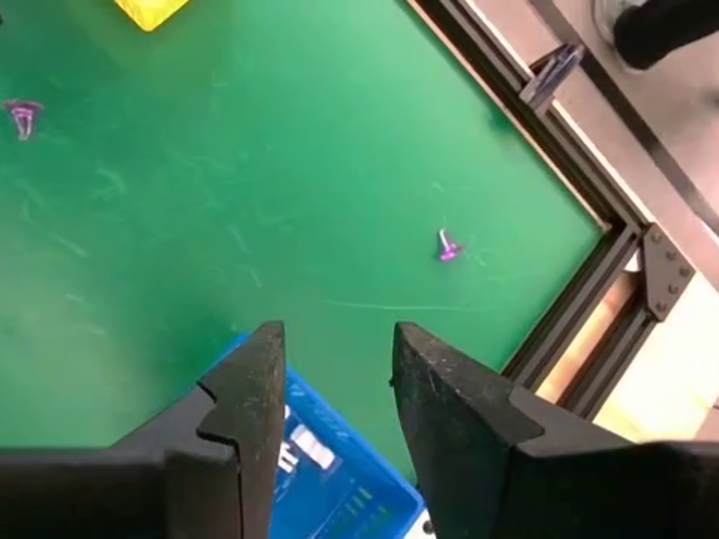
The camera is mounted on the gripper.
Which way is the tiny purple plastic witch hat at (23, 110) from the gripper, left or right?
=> Left, as far as I can tell.
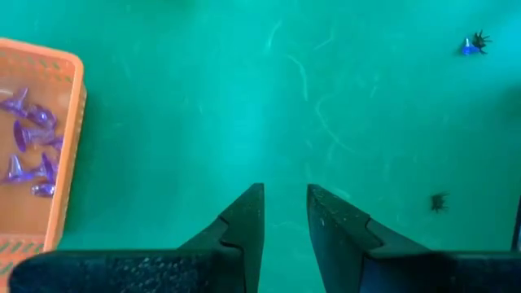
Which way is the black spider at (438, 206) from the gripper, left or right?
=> Right, as far as I can tell.
